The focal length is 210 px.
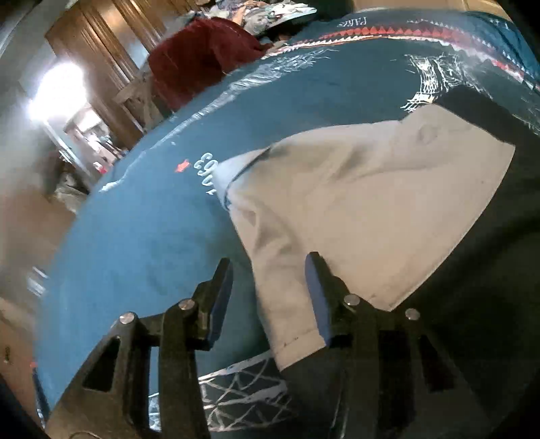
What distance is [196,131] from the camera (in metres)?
0.354

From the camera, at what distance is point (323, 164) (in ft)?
0.517

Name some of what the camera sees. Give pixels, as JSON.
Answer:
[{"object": "blue printed cover", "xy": [142, 223]}]

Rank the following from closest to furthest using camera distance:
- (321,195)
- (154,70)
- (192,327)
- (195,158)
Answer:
(192,327) → (321,195) → (195,158) → (154,70)

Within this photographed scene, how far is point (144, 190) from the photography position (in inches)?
11.40

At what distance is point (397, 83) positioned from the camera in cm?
20.4

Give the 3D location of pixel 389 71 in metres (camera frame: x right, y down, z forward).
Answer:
(0.194, -0.230, 0.229)

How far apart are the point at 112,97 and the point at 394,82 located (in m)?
1.720

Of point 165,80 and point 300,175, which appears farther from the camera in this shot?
point 165,80

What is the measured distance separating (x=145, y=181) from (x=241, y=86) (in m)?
0.338

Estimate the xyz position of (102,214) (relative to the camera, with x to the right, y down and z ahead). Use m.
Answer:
(-0.363, 0.000, 0.340)

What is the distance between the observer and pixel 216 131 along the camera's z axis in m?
0.305

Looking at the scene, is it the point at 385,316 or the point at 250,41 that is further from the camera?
the point at 250,41

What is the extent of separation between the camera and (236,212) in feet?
0.518

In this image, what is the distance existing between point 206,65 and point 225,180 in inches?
39.17

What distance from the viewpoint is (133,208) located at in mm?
272

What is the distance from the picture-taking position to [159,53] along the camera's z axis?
69.5cm

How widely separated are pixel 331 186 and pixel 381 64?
30.3cm
